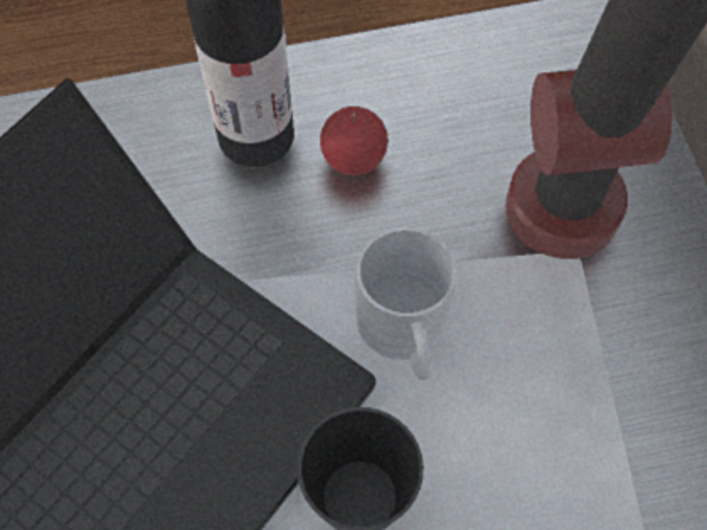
The cup @ column 361, row 470 has a depth from the camera of 30 inches.
The bottle @ column 239, row 37 appears at a camera distance of 29 inches.
From the lens, the mug @ column 404, row 285 is about 33 inches away.
